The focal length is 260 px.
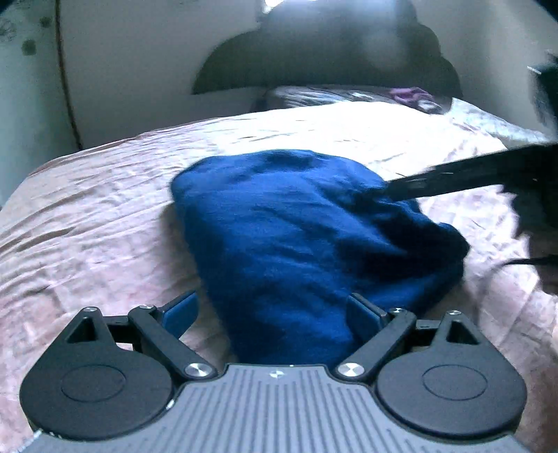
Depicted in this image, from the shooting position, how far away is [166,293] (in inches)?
7.63

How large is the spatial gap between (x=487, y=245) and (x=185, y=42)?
1501 mm

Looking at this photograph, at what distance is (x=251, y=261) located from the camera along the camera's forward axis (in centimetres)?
16.3

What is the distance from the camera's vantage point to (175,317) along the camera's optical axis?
106mm

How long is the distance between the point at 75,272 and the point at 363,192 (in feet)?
0.973

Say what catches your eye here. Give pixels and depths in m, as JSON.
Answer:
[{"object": "crumpled dark-blue knitted garment", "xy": [307, 230], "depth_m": 0.191}]

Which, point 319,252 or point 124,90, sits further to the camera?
point 124,90

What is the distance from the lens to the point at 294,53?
1.227 metres

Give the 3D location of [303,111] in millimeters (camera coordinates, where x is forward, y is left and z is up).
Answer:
(644, -78, 330)

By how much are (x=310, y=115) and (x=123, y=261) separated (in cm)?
56.3

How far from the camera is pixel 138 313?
0.088 meters

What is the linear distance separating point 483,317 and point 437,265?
0.067 metres

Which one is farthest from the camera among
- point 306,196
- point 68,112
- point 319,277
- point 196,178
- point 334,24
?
point 334,24

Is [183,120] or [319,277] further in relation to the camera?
[183,120]

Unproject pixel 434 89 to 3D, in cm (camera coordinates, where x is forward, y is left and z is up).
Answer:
(154.4, -126.8, 115.6)

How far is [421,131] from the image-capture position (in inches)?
20.30

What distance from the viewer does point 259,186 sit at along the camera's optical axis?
0.741 feet

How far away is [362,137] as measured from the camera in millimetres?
467
